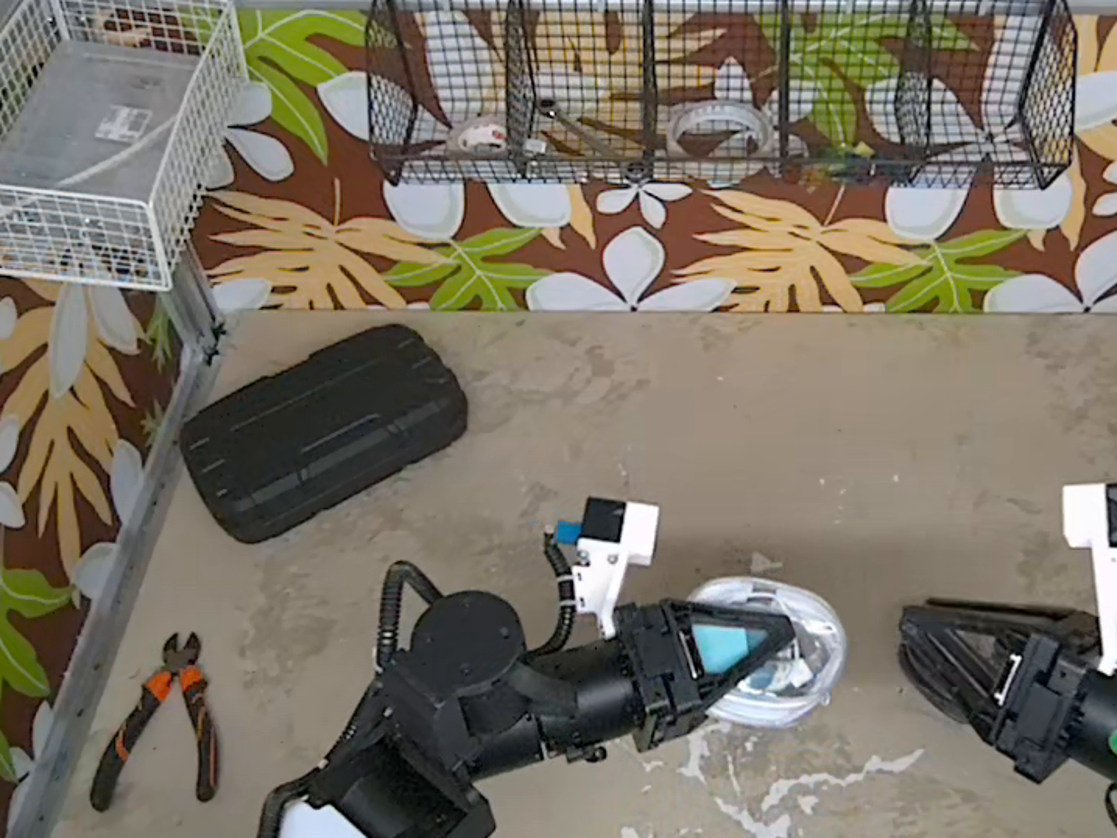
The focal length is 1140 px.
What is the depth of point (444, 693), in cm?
55.4
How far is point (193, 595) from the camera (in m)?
1.03
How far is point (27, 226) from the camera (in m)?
0.79
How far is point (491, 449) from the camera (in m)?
1.13
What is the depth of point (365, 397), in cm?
109.1
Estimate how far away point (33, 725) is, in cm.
97.2
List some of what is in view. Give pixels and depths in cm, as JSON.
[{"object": "white wire basket", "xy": [64, 130], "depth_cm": 86.9}, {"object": "black hard plastic case", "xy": [257, 457], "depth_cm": 104.3}, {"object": "orange black pliers", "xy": [179, 653], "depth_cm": 97.4}, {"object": "black wire basket", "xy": [891, 61], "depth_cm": 99.2}]
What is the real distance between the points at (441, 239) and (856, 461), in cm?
49.1
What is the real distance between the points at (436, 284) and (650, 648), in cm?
72.1
